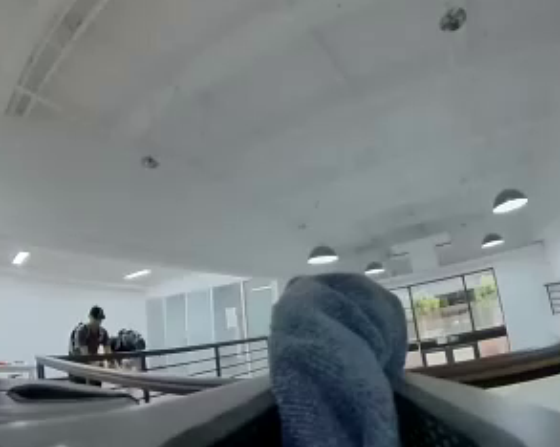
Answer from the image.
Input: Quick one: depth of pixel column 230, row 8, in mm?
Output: 2101 mm
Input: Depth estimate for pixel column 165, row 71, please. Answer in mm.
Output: 2637 mm
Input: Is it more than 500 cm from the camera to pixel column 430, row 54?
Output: No
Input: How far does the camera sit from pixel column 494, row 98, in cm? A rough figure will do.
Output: 277 cm
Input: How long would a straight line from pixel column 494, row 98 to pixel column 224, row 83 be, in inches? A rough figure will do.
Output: 125 in
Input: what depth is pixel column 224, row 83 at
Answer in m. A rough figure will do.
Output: 2.82 m
